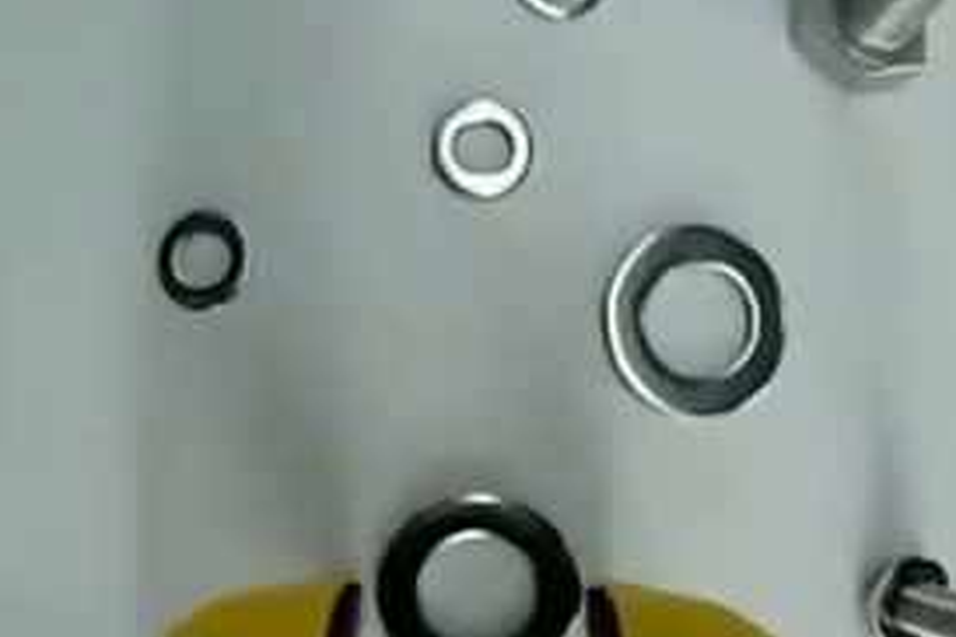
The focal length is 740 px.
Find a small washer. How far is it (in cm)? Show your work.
Location: (481, 117)
Edge pixels: (435, 148), (530, 148)
Apparent size = 530 − 435 = 95 px
Actual size ≈ 1.8 cm
Depth = focal length × actual size ÷ apparent size = 740 × 1.8 ÷ 95 = 14.0 cm
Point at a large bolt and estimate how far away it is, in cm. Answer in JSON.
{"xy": [863, 5], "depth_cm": 12.5}
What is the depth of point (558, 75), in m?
0.14
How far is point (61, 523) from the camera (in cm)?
12.4
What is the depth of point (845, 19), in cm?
13.0
